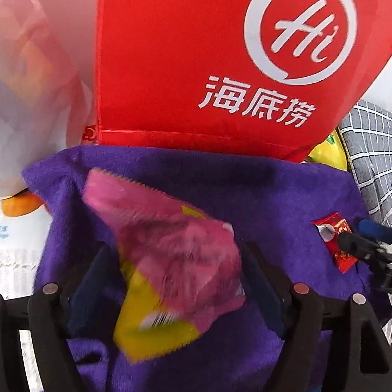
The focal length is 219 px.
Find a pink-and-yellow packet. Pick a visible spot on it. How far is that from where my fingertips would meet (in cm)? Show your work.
Where the fingertips would meet: at (175, 244), depth ≈ 13.1 cm
Pink-and-yellow packet: at (168, 260), depth ≈ 9.5 cm
Forward = object depth - fingertip depth = 9.5 - 13.1 = -3.6 cm
Right of the fingertips ≈ -0.3 cm
Down from the fingertips ≈ -0.2 cm
Distance = √(forward² + right² + down²) = √((-3.6)² + (-0.3)² + (-0.2)²) = 3.6 cm
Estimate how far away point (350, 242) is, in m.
0.145
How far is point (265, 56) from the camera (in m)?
0.103
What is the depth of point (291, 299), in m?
0.066
